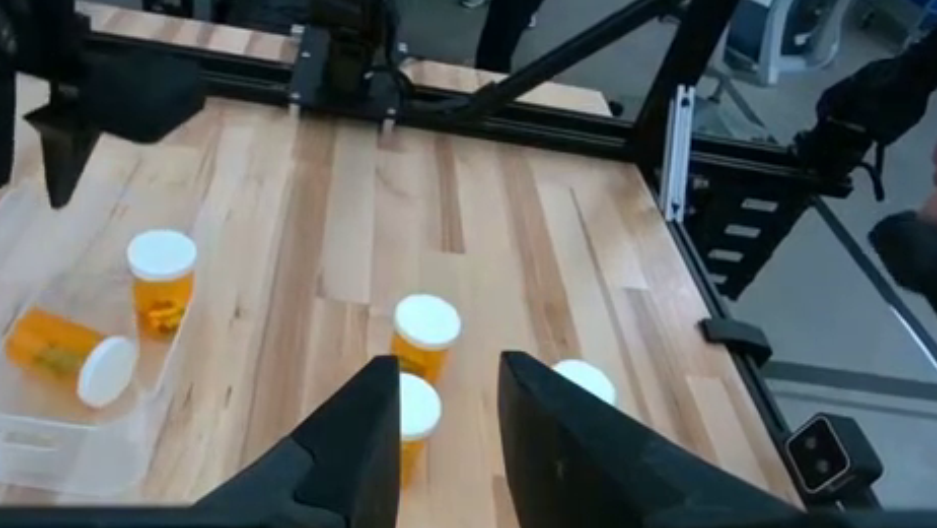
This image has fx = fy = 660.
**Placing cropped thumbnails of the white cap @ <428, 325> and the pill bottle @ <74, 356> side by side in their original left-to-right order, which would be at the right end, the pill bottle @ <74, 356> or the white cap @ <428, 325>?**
the white cap

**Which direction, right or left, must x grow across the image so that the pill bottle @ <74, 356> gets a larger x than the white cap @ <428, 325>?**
left

